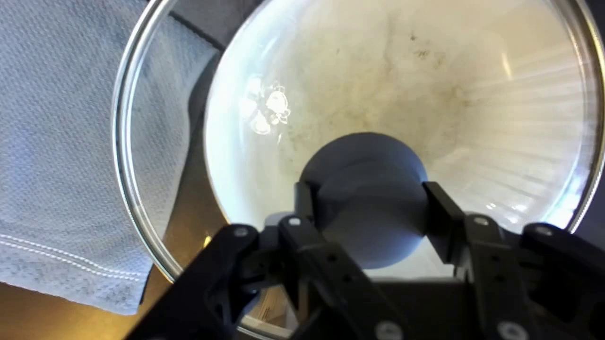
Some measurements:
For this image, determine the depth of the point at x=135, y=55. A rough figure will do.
Approx. 18 centimetres
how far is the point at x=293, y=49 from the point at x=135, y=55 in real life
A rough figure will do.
Approx. 14 centimetres
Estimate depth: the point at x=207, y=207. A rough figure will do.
Approx. 35 centimetres
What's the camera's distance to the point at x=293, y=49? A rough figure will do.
Approx. 28 centimetres
